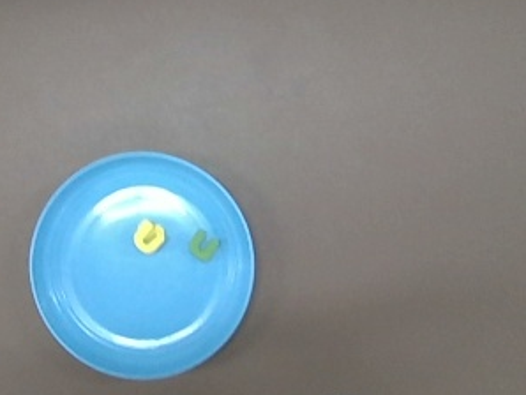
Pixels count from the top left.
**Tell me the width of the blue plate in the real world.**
19.8 centimetres

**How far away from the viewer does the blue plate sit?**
61.1 centimetres

